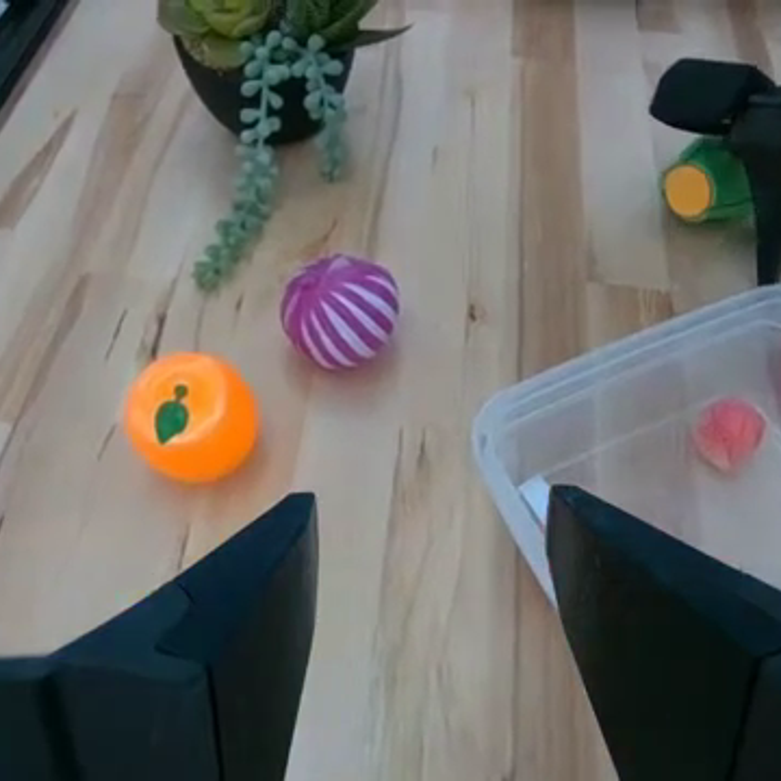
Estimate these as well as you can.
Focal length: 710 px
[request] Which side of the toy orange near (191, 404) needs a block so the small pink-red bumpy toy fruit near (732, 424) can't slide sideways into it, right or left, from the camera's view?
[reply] right
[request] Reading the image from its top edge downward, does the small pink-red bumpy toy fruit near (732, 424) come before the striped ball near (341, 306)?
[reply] no
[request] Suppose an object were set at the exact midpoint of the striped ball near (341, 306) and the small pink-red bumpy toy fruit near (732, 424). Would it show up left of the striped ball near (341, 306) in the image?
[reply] no
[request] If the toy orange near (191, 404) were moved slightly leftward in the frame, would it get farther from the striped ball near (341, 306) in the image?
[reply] yes
